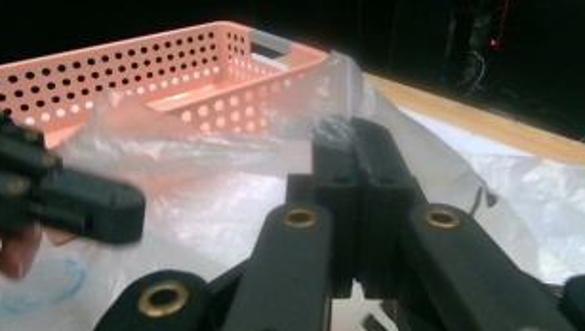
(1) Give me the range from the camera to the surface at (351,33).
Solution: Roughly 58.8 inches.
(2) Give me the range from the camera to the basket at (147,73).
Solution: Roughly 19.9 inches.
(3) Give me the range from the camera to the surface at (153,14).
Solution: Roughly 45.7 inches.
